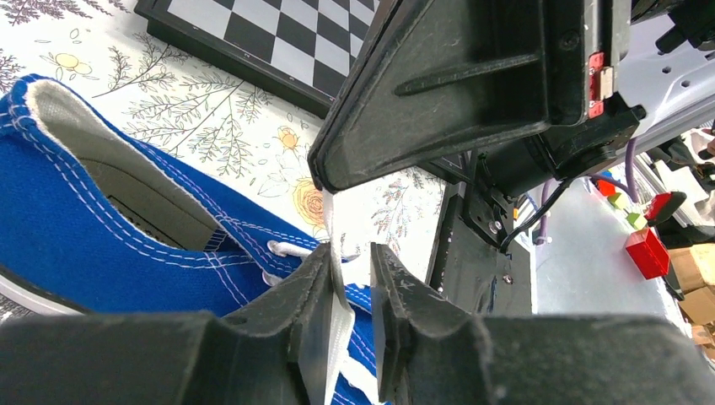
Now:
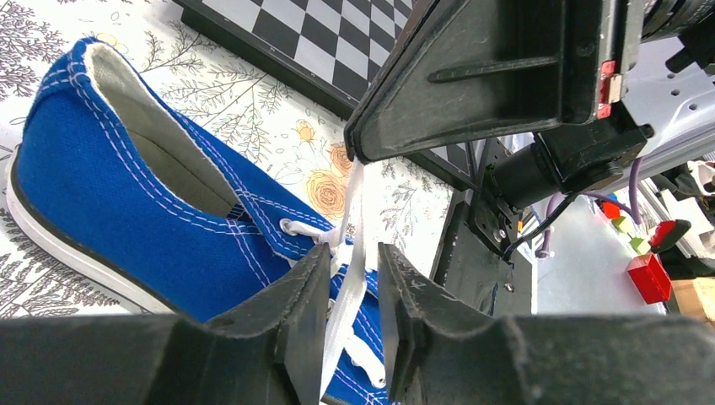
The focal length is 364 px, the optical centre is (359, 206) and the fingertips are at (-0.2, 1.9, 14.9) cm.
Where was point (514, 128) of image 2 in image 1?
[498, 137]
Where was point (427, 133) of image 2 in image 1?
[401, 152]
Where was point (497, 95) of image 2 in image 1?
[477, 100]
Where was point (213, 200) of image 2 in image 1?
[193, 226]
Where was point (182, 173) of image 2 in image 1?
[157, 200]
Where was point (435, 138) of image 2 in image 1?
[410, 156]
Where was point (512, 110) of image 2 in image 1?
[494, 114]
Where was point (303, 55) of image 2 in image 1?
[280, 58]
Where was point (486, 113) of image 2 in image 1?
[466, 121]
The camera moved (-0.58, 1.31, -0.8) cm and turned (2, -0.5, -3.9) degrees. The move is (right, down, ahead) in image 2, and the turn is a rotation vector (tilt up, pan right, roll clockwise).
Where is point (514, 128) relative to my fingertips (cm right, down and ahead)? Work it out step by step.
Match in image 1: (498, 137)
Lens distortion: small
Without the rotation = (498, 137) rotated by (-2, 0.5, 3.9) degrees = (505, 160)
Disparity in y = 160 - 128 = 32 px
Pixels from centre = 160 - 206 = -46 px
Depth = (focal length * move down - pixels from centre * move ahead) / disparity = (364 * 1.31 - (-46) * (-0.8)) / 32 = (476.84 - 36.8) / 32 = 440.04 / 32 = 13.8 cm
Right of the camera = (x - centre x) * depth / focal length = (514 - 359) * 13.8 / 364 = 5.9 cm
Down from the camera = (y - centre y) * depth / focal length = (128 - 206) * 13.8 / 364 = -3.0 cm
Offset = (right, down, depth) - fingertips = (5.9, -3.0, 13.8) - (-0.2, 1.9, 14.9) = (6.1, -4.9, -1.1) cm
Would the fingertips close on that exact spot? no
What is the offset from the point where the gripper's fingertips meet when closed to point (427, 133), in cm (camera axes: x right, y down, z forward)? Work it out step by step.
Match in image 1: (401, 152)
Lens distortion: small
Without the rotation = (401, 152) rotated by (-2, 0.5, 3.9) degrees = (407, 168)
Disparity in y = 168 - 133 = 35 px
Pixels from centre = 168 - 206 = -38 px
Depth = (focal length * move down - pixels from centre * move ahead) / disparity = (364 * 1.31 - (-38) * (-0.8)) / 35 = (476.84 - 30.4) / 35 = 446.44 / 35 = 12.8 cm
Right of the camera = (x - centre x) * depth / focal length = (427 - 359) * 12.8 / 364 = 2.4 cm
Down from the camera = (y - centre y) * depth / focal length = (133 - 206) * 12.8 / 364 = -2.6 cm
Offset = (right, down, depth) - fingertips = (2.4, -2.6, 12.8) - (-0.2, 1.9, 14.9) = (2.6, -4.5, -2.1) cm
Would the fingertips close on that exact spot? no
